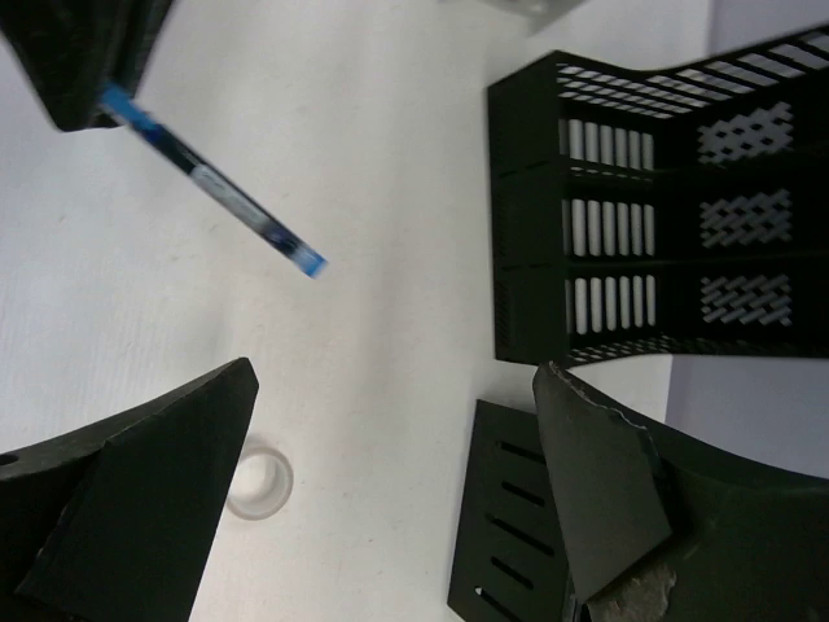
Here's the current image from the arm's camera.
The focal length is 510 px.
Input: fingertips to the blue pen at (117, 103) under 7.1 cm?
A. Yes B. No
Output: B
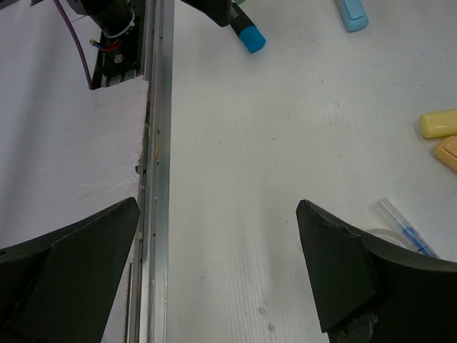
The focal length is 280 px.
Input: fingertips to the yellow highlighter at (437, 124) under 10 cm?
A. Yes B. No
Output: B
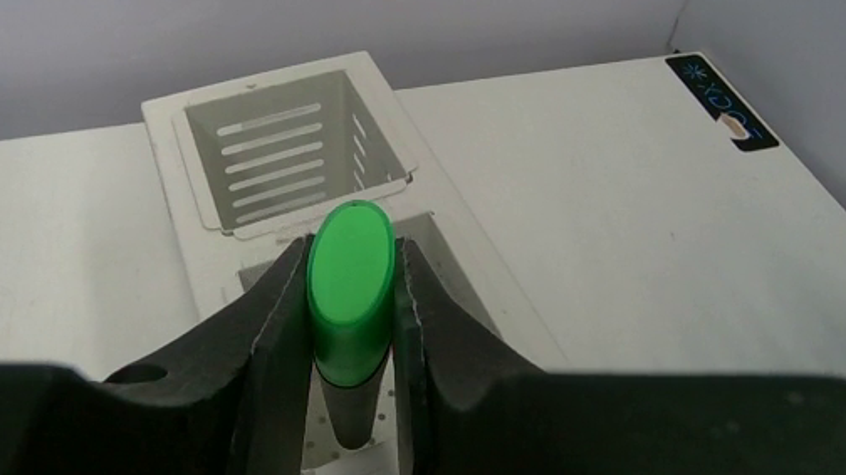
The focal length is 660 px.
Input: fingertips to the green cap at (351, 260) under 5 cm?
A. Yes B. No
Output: A
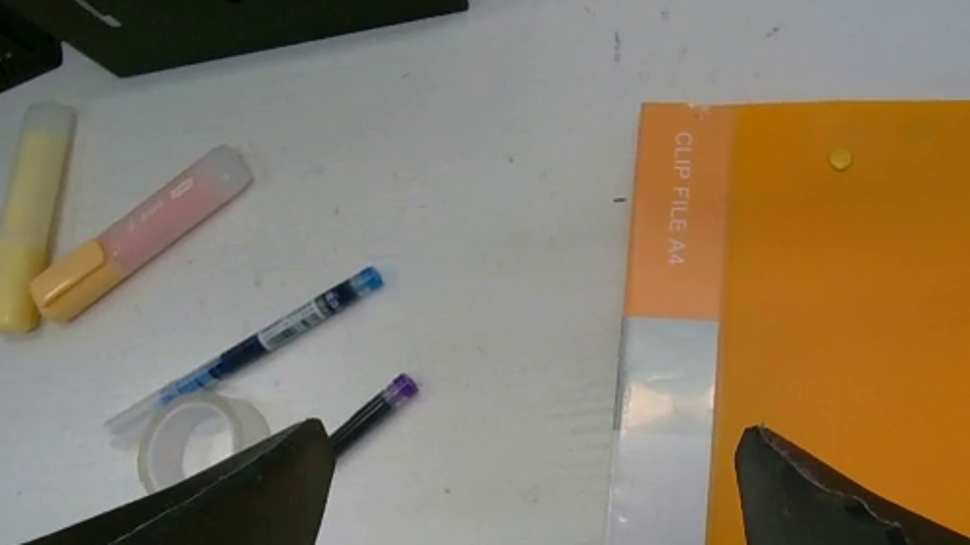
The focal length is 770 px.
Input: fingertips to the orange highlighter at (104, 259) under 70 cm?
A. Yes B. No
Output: A
